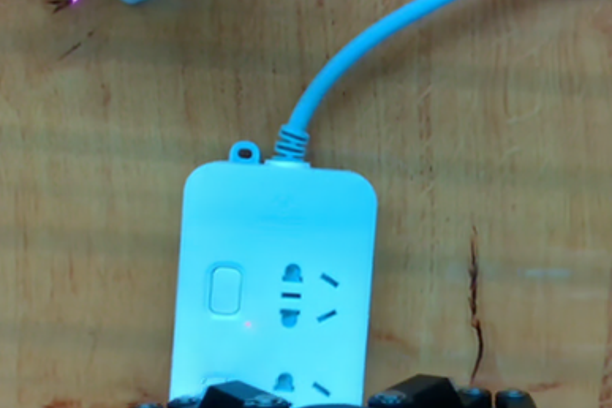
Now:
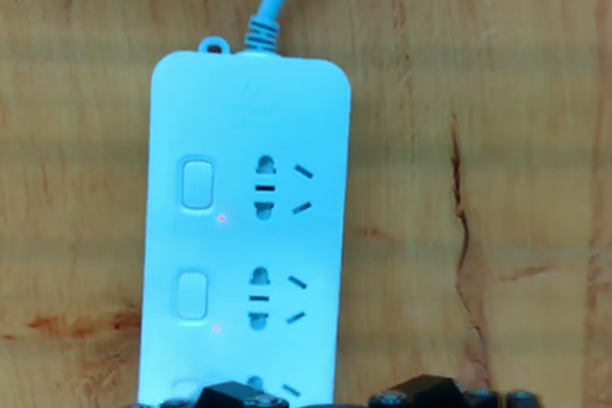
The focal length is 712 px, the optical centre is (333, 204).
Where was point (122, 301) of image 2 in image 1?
[137, 390]
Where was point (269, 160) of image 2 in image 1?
[296, 268]
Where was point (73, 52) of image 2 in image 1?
[108, 147]
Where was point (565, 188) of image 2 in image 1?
[580, 306]
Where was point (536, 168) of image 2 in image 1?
[553, 284]
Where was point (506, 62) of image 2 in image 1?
[528, 179]
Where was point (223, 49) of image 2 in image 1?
[254, 154]
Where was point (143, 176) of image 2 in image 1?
[166, 269]
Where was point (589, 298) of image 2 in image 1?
out of view
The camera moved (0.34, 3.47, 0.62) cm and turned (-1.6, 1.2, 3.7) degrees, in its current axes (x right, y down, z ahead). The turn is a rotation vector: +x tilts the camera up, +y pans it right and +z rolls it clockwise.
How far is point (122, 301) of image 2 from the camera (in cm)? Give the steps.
In image 1: (137, 390)
Lens distortion: small
Corrected for the turn = (137, 390) rotated by (1.6, -1.2, -3.7) degrees = (134, 383)
Disparity in y = 383 - 301 = 82 px
Pixels from centre = 383 - 204 = 179 px
Depth = (focal length * move down - pixels from centre * move ahead) / disparity = (712 * 3.47 - 179 * 0.62) / 82 = (2470.64 - 110.98) / 82 = 2359.66 / 82 = 28.8 cm
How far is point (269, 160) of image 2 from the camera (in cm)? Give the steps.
In image 1: (296, 268)
Lens distortion: small
Corrected for the turn = (296, 268) rotated by (1.6, -1.2, -3.7) degrees = (285, 251)
Disparity in y = 251 - 160 = 91 px
Pixels from centre = 251 - 204 = 47 px
Depth = (focal length * move down - pixels from centre * move ahead) / disparity = (712 * 3.47 - 47 * 0.62) / 91 = (2470.64 - 29.14) / 91 = 2441.5 / 91 = 26.8 cm
